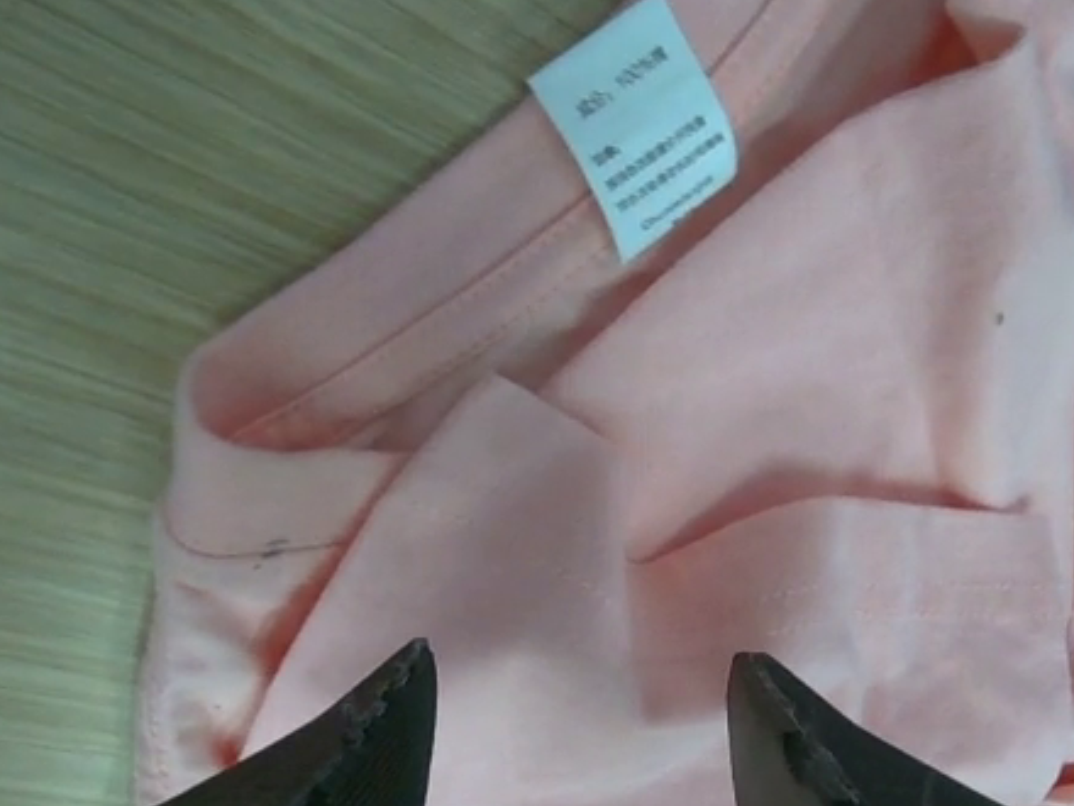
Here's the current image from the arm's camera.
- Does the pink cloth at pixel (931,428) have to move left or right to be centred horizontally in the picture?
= left
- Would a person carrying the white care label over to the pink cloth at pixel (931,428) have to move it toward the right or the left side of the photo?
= right
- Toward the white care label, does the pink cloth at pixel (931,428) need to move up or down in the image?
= up
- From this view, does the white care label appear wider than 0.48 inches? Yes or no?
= Yes
